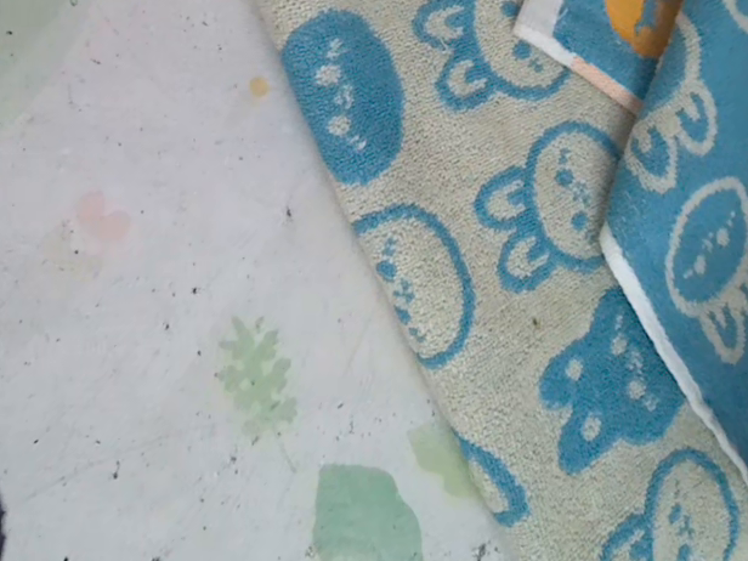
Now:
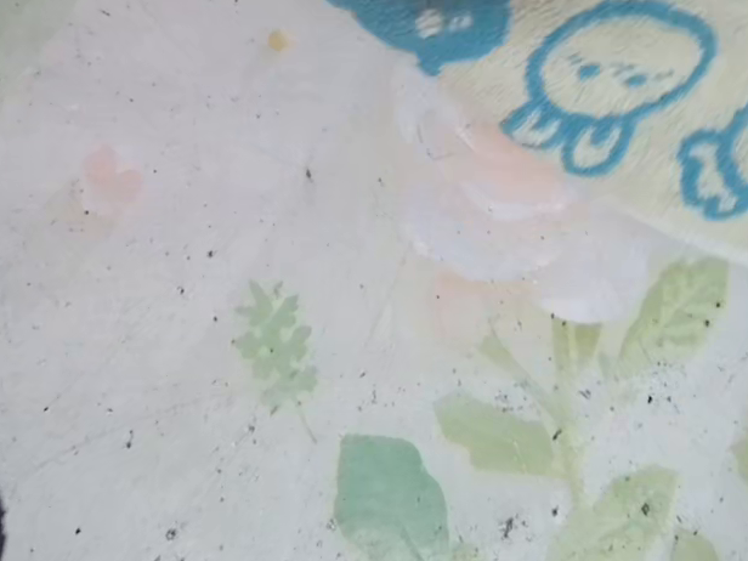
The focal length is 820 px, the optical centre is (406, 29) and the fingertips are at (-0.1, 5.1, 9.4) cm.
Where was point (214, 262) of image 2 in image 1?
[198, 299]
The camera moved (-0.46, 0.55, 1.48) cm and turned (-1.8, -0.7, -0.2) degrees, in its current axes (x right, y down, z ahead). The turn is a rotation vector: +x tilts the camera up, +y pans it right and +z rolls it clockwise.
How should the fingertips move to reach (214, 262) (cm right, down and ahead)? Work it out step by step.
Match in image 1: (198, 299)
Lens distortion: small
Corrected for the turn = (198, 299) rotated by (1.8, 0.7, 0.2) degrees = (210, 269)
Disparity in y = 269 - 262 = 7 px, too small to triangulate
Estimated depth ≈ 23.7 cm
Right of the camera ≈ -5.6 cm
Down from the camera ≈ 6.3 cm
Offset = (right, down, depth) - fingertips = (-5.6, 6.3, 23.7) - (-0.1, 5.1, 9.4) = (-5.5, 1.2, 14.3) cm
Would closing now pinch that exact spot? no
